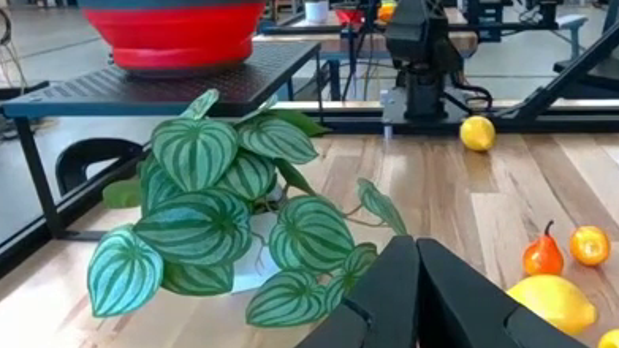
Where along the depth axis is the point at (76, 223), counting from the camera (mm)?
589 millimeters

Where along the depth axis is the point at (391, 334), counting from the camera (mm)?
65 millimeters

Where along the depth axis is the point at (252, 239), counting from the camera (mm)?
383 millimeters

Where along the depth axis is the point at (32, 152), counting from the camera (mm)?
516 millimeters

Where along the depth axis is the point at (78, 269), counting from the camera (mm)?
495 millimeters

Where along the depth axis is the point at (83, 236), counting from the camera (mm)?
557 millimeters

